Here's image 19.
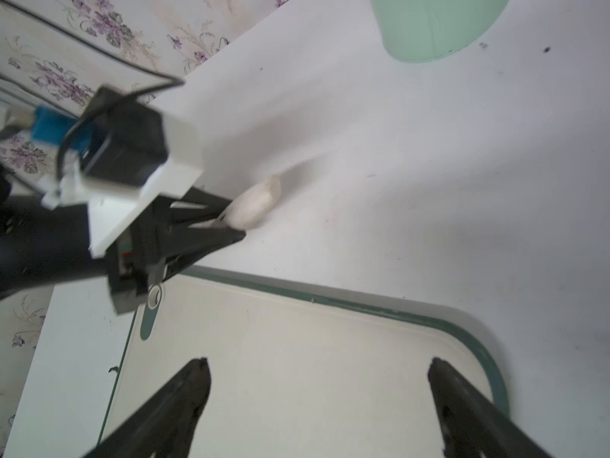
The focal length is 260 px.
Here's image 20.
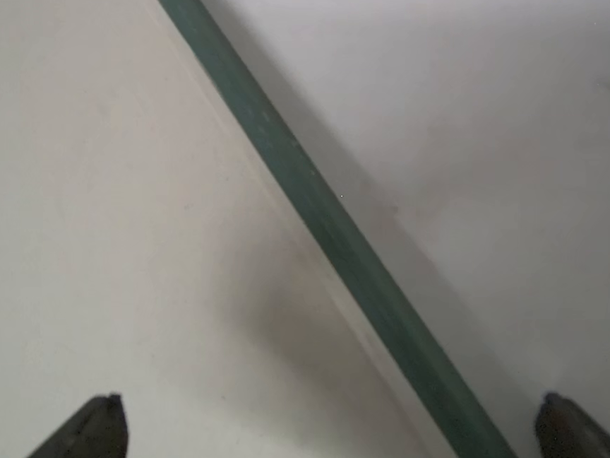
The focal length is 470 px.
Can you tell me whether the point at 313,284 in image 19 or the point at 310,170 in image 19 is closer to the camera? The point at 313,284 in image 19, it seems.
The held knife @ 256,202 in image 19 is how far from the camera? Maybe 22.9 centimetres.
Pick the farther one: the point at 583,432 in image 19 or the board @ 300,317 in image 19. It would be the board @ 300,317 in image 19.
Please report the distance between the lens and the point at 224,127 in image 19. It's 36.6 centimetres away.
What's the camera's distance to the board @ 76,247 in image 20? That's 15.3 centimetres.
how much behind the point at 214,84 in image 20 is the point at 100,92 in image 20 About 2.2 centimetres.
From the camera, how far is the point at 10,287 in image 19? The depth is 16.6 centimetres.
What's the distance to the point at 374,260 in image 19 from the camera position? I'd say 19.7 centimetres.
